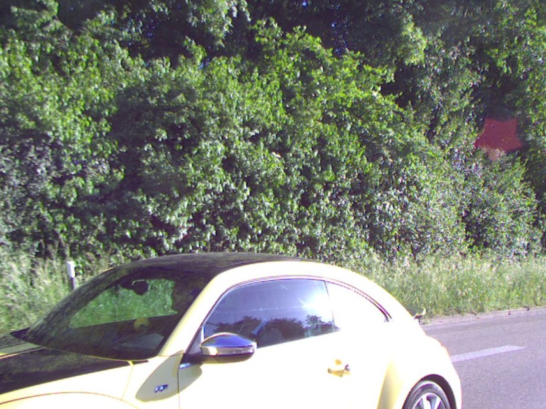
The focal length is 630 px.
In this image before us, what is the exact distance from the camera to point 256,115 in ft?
47.6

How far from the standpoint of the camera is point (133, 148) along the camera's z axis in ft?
41.1

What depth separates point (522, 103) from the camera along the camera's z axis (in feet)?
95.1

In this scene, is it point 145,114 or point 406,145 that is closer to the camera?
point 145,114

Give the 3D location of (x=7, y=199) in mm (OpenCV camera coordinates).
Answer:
(-4479, -87, 10404)

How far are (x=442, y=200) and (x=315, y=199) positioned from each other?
6.81 metres

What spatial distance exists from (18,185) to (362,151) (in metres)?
9.02

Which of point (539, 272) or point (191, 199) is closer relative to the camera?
point (191, 199)

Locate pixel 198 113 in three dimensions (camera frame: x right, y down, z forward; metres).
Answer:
(-1.54, -1.80, 13.13)

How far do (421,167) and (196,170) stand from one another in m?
8.73

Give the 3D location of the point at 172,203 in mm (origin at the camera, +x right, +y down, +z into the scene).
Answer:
(-1959, -7, 12121)

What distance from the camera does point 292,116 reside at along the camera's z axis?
14.9 metres

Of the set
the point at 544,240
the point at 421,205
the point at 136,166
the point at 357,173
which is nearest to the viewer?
the point at 136,166

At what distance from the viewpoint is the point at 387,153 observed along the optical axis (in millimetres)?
17866

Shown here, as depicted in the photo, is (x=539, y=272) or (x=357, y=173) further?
(x=539, y=272)

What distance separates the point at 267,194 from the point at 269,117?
1.87m

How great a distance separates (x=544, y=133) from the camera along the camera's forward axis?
2694 centimetres

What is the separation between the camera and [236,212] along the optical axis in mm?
13598

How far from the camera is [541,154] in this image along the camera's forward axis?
2859 centimetres

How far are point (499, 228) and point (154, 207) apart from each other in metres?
15.0

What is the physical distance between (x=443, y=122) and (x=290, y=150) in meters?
11.9

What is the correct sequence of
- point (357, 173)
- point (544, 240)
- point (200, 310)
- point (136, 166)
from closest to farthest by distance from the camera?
point (200, 310), point (136, 166), point (357, 173), point (544, 240)

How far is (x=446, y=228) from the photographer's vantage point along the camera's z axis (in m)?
20.5
